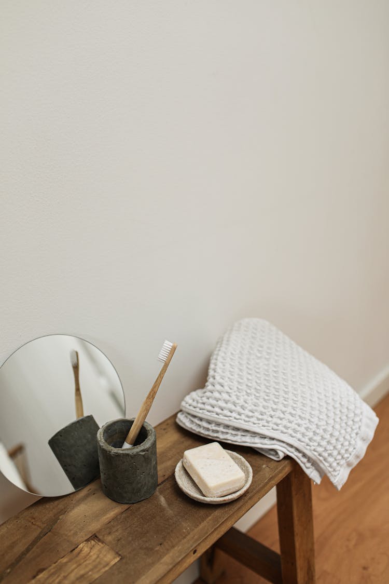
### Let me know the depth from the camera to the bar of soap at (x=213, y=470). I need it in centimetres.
105.4 centimetres

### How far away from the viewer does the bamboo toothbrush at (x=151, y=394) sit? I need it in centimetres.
104.6 centimetres

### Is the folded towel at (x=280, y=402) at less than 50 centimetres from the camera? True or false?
false

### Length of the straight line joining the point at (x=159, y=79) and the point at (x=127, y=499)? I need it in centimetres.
58.2 centimetres

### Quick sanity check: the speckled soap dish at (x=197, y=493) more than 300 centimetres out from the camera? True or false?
false

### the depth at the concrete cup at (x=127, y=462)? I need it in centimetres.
100.8 centimetres

